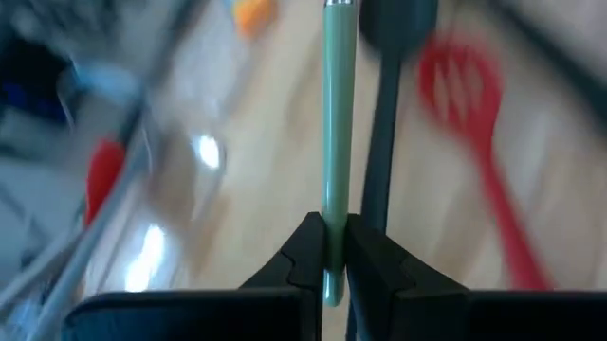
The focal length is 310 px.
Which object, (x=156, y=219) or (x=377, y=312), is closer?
(x=377, y=312)

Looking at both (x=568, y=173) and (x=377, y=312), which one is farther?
(x=568, y=173)

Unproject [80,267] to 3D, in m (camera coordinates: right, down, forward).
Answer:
(-0.219, 0.092, 0.294)

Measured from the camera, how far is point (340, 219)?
0.10 metres

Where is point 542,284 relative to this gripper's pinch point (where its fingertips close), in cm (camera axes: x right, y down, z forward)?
(13.1, 4.8, 7.2)

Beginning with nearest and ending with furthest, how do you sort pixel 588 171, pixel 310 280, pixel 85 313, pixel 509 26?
pixel 85 313 → pixel 310 280 → pixel 588 171 → pixel 509 26

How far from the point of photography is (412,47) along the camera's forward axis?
0.26 m

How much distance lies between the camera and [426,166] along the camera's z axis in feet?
0.77

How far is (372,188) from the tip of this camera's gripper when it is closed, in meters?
0.14

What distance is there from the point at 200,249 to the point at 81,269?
113mm

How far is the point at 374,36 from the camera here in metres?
0.28

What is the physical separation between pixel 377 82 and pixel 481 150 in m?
0.10

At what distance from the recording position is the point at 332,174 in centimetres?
9.2

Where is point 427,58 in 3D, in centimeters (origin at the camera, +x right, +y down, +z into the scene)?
(9.8, -9.3, 24.8)

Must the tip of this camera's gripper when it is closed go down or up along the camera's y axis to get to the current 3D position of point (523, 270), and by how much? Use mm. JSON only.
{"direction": "down", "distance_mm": 40}

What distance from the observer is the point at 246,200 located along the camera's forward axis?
0.30 metres

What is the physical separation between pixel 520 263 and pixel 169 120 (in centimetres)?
38.3

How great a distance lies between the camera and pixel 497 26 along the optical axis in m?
0.24

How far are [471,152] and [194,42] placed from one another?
0.36 meters

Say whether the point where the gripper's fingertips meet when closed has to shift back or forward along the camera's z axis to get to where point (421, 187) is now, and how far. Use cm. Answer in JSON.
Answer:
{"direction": "forward", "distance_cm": 12.4}

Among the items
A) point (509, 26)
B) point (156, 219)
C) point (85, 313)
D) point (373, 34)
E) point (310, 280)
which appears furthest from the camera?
point (156, 219)

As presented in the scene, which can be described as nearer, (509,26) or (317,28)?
(509,26)

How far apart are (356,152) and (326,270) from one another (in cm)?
17.9

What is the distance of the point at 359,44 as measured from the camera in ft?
0.95

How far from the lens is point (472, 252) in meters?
0.21

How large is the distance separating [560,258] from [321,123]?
200mm

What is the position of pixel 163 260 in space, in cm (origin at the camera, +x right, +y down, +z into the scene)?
(-15.5, 9.6, 33.2)
